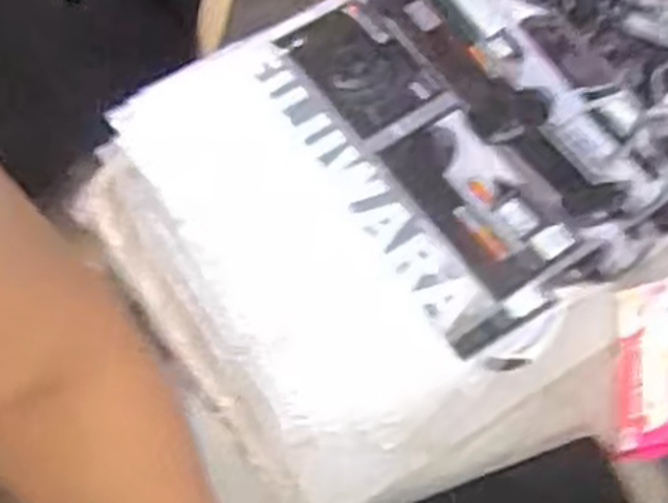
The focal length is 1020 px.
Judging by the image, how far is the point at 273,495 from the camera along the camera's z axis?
2.141 ft

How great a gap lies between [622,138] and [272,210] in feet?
0.904

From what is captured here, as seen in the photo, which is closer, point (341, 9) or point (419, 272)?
point (419, 272)

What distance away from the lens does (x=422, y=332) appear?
2.284 ft

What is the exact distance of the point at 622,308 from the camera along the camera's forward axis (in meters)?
0.714

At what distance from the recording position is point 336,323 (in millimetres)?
695

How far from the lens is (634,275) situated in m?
0.737

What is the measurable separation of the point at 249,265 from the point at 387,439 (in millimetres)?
153

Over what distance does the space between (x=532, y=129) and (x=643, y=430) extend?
0.797ft

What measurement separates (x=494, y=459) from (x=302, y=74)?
0.320m

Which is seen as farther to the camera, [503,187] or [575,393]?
[503,187]

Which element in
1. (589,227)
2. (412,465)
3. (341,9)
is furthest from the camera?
(341,9)

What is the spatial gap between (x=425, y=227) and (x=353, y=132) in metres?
0.093

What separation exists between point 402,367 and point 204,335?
13.3cm

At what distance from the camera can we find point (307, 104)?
2.516ft

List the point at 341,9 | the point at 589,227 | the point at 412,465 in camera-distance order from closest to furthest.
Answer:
the point at 412,465, the point at 589,227, the point at 341,9

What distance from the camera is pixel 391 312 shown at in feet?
2.302

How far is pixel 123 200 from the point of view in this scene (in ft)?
2.338

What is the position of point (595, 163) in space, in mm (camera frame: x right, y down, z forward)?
(197, -66, 771)

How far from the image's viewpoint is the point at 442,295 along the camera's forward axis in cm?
70.9

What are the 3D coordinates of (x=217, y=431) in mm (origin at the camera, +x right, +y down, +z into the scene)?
(-74, 113, 659)

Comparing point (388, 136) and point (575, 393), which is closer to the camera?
point (575, 393)

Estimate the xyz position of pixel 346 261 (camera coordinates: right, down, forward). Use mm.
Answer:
(8, 7, 719)
